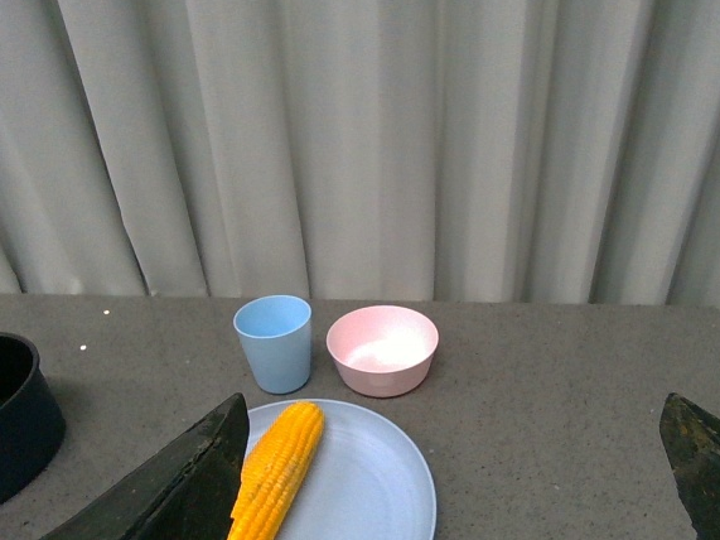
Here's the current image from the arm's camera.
How far ahead of the fingertips, along the approach axis, is the plate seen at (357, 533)? (Unit: centimetres) No need to be exact. Use a full sentence.
The along-axis distance from the fingertips to the plate works out to 16 centimeters.

Move the end effector until it points at the plate — how far in each direction, sideways and vertical? (Unit: centimetres) No need to be exact. Use a full sentence.
To face the plate head-on, the hand should translate 4 centimeters to the left and 28 centimeters down.

Tell me whether the jaws would still fall short of the corn once pushed 35 centimeters along their axis. Reply YES or NO.
NO.

Move the end effector until it points at the corn — how far in each direction, sideways and vertical? (Unit: centimetres) No need to be exact. Use a full sentence.
Relative to where the gripper currently aims, the corn lies 11 centimeters to the left and 24 centimeters down.

